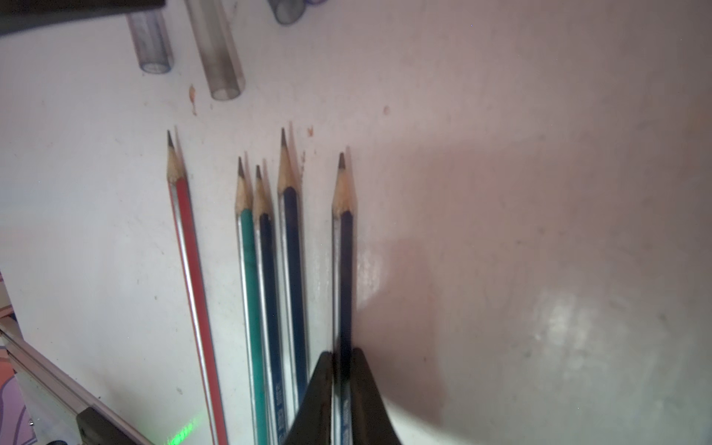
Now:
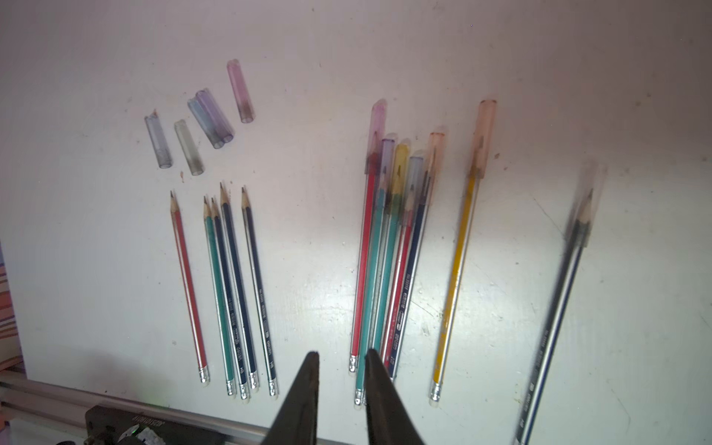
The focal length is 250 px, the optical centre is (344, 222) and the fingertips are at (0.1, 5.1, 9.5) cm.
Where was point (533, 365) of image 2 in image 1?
out of view
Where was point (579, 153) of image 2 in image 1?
out of view
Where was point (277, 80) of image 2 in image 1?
out of view
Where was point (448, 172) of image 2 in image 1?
out of view
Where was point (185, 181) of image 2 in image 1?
[199, 111]
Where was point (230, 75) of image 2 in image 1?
out of view
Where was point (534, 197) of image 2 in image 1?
out of view
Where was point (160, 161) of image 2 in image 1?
[142, 53]
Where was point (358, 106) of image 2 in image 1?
out of view
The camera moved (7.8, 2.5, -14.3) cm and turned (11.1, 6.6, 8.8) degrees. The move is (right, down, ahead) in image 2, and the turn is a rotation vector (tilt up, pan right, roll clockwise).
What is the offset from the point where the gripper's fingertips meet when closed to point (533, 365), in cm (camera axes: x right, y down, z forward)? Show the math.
Match in image 1: out of view, so can't triangulate
Depth by eye ≈ 17.5 cm
Right of the camera ≈ 13.3 cm
Down from the camera ≈ 9.4 cm
Offset = (right, down, depth) - fingertips = (13.3, 9.4, 17.5) - (0.1, 5.1, 9.5) = (13.2, 4.3, 8.0) cm
Is that point where the fingertips would close? no
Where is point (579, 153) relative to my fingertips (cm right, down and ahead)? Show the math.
Match in image 1: out of view, so can't triangulate
Depth by eye ≈ 15.8 cm
Right of the camera ≈ 15.0 cm
Down from the camera ≈ -4.0 cm
Offset = (right, down, depth) - fingertips = (15.0, -4.0, 15.8) - (0.1, 5.1, 9.5) = (14.9, -9.1, 6.3) cm
Is that point where the fingertips would close? no
